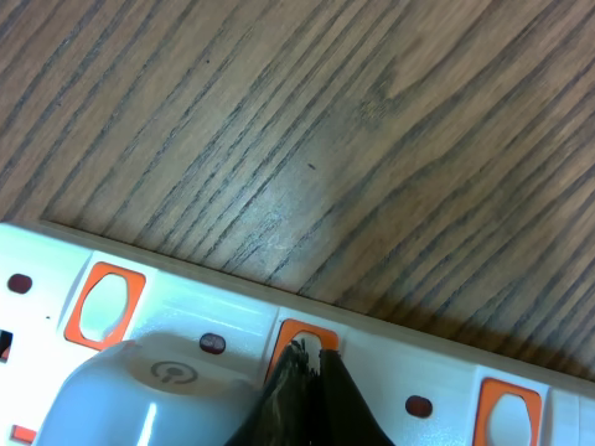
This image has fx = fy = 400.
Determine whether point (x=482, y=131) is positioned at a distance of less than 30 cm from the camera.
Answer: yes
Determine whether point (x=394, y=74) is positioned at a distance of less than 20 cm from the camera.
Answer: yes
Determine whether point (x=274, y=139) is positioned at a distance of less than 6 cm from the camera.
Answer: no
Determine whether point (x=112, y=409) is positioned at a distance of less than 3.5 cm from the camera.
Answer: no
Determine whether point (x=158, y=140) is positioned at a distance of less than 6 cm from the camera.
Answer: no
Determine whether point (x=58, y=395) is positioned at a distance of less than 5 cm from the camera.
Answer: no
